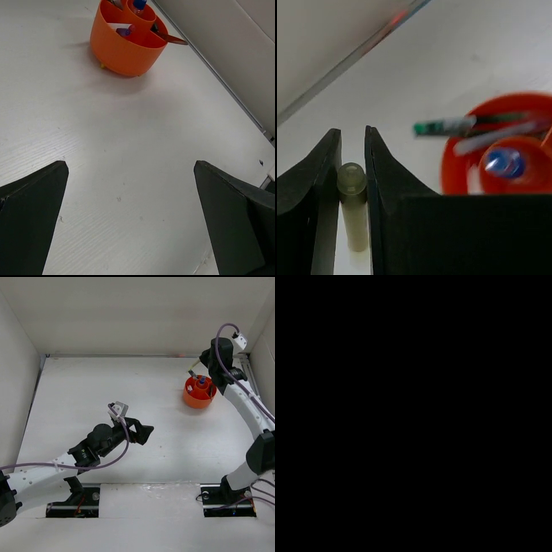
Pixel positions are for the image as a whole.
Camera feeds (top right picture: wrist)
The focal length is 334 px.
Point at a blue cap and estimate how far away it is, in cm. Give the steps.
Position in the image: (505, 162)
Endpoints: (505, 148), (505, 178)
Size in the image = 178 - 148 = 30 px
Physical size ~ 2.4 cm
Distance = focal length * physical size / size in the image = 334 * 2.4 / 30 = 26.7 cm
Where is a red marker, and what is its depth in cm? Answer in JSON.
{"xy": [479, 141], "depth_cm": 30.4}
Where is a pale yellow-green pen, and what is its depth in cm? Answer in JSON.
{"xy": [354, 203], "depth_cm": 13.2}
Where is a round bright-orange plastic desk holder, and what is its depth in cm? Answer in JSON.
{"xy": [453, 167], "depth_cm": 31.8}
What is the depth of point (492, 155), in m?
0.274
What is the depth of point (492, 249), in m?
0.030
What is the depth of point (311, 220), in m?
0.070
